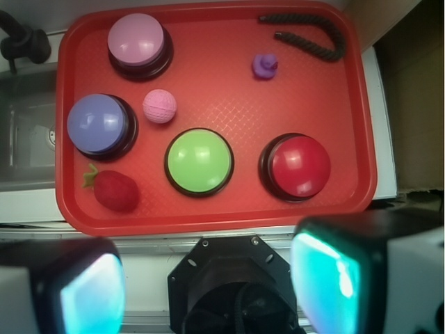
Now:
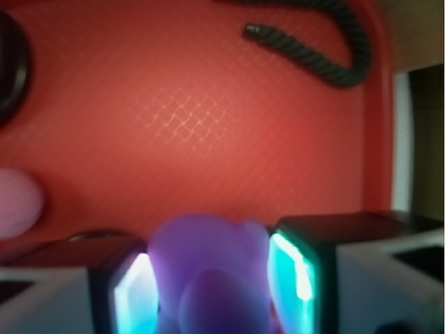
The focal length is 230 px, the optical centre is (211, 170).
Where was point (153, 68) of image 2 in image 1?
[230, 53]
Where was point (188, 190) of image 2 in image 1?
[246, 111]
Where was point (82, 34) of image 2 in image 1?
[197, 38]
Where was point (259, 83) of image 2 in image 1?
[283, 59]
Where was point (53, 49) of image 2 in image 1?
[184, 44]
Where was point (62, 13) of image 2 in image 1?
[188, 28]
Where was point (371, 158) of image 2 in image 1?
[353, 99]
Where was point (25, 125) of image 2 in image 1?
[168, 77]
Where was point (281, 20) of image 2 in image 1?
[293, 30]
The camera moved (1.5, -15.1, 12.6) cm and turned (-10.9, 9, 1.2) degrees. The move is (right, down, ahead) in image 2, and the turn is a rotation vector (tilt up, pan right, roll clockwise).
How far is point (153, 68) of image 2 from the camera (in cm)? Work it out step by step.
Match in image 1: (230, 53)
Lens distortion: small
With the camera's turn undone = (230, 53) rotated by (10.9, -9, -1.2) degrees = (191, -9)
Parallax in y = -9 - 68 = -77 px
Pixels from centre = -9 - 170 = -179 px
Depth = (focal length * move down - pixels from centre * move ahead) / parallax = (230 * (-15.1) - (-179) * 12.6) / (-77) = (-3473 - (-2255.4)) / (-77) = -1217.6 / (-77) = 15.8 cm
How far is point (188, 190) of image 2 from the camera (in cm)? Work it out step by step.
Match in image 1: (246, 111)
Lens distortion: small
With the camera's turn undone = (246, 111) rotated by (10.9, -9, -1.2) degrees = (209, 62)
Parallax in y = 62 - 190 = -128 px
Pixels from centre = 62 - 170 = -108 px
Depth = (focal length * move down - pixels from centre * move ahead) / parallax = (230 * (-15.1) - (-108) * 12.6) / (-128) = (-3473 - (-1360.8)) / (-128) = -2112.2 / (-128) = 16.5 cm
